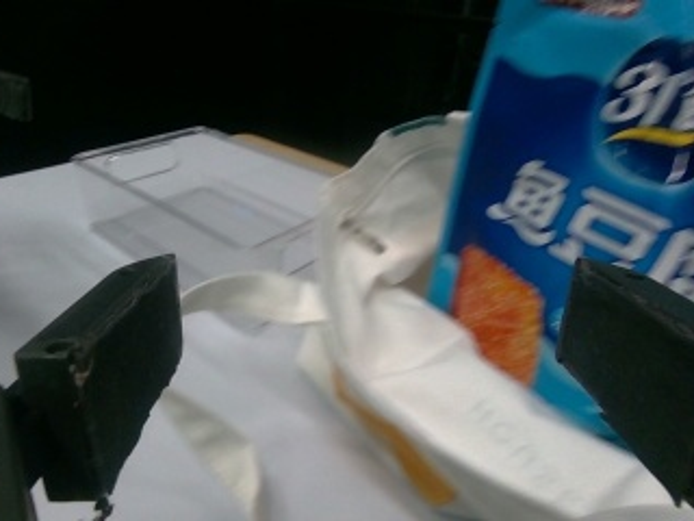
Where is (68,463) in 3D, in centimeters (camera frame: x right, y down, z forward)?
(-3.9, 2.8, 6.3)

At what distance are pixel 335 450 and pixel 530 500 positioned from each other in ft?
0.43

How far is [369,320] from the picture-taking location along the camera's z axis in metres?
0.29

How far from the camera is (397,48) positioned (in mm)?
1532

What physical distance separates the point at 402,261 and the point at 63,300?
10.95 inches

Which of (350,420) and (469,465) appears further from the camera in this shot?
(350,420)

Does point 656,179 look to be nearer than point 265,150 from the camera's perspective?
Yes

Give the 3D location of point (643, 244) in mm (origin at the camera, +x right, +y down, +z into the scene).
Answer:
(132, -7, 216)

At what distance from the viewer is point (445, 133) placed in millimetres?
337

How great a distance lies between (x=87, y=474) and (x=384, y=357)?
0.21 meters

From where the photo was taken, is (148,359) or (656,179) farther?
(656,179)

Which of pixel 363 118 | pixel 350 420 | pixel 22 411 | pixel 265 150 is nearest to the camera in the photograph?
pixel 22 411

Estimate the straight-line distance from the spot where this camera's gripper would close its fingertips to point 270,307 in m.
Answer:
0.12

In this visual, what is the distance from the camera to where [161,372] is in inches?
3.25

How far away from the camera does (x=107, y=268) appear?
0.42m

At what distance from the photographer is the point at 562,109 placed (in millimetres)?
232

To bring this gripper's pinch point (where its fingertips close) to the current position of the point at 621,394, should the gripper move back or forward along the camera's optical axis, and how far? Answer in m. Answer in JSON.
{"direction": "back", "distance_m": 0.032}

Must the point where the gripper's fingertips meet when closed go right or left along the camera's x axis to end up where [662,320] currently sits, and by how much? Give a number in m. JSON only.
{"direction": "right", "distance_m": 0.044}

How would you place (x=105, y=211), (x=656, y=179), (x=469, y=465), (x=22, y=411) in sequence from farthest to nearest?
(x=105, y=211)
(x=656, y=179)
(x=469, y=465)
(x=22, y=411)

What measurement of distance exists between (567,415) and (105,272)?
377 mm

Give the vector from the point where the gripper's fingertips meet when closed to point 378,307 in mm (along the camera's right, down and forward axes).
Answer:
(17, 24, 193)

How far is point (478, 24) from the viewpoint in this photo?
52.57 inches

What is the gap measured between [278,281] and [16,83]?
0.21 metres

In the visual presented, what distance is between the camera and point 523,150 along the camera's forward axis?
0.25 meters

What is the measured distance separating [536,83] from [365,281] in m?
0.15

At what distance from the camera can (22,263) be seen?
1.362 feet

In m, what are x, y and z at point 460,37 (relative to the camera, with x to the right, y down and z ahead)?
(0.345, -0.678, 1.450)
